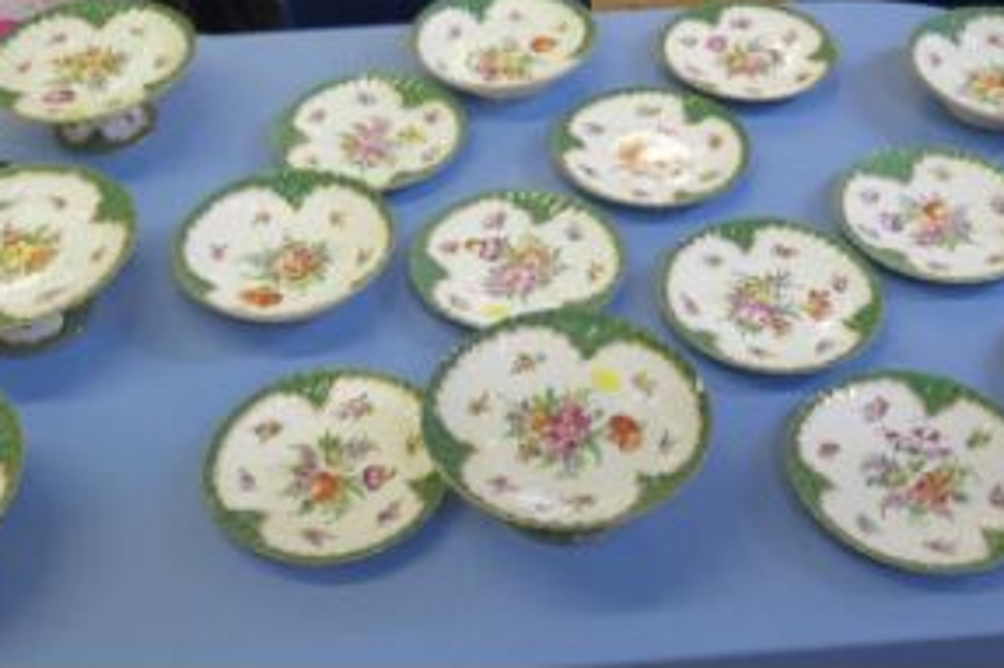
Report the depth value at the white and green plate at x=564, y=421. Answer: 156 cm.
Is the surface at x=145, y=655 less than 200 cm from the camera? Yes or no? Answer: Yes.
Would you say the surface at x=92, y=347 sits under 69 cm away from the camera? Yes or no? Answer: No.
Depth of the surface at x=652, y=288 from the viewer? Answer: 171 cm.
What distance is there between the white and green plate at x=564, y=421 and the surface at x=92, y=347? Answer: 46 cm.
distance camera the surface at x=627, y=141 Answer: 188 cm.
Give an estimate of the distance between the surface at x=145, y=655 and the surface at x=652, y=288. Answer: 60 cm.
